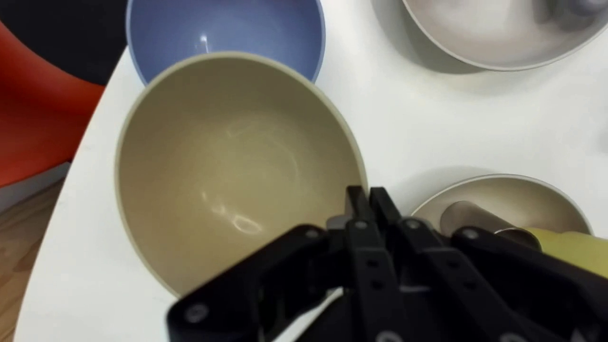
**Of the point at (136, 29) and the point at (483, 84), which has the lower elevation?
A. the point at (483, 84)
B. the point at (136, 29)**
A. the point at (483, 84)

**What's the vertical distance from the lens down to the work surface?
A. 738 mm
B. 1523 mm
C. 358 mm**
C. 358 mm

